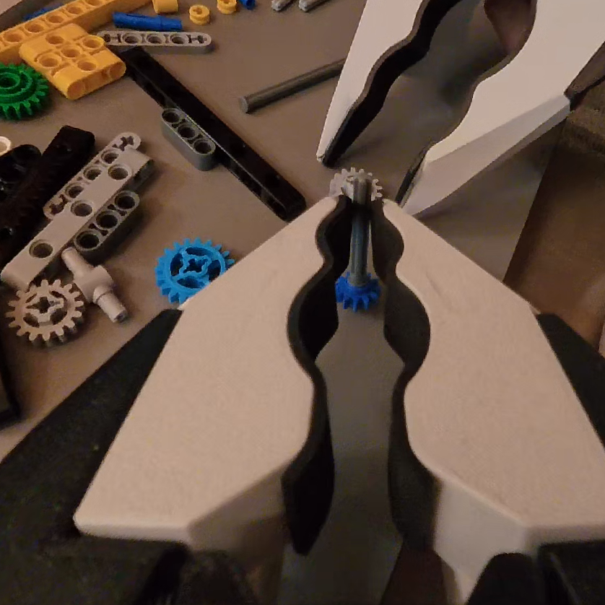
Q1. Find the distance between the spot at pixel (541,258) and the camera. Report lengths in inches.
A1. 7.9 inches.

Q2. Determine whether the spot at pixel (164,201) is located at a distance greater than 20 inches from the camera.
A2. No.

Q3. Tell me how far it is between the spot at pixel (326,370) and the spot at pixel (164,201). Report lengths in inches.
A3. 2.9 inches.

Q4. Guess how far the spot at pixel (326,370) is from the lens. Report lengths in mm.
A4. 164 millimeters.

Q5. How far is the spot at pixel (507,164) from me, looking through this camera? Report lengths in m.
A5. 0.212 meters.

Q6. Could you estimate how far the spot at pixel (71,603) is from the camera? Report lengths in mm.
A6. 63 millimeters.

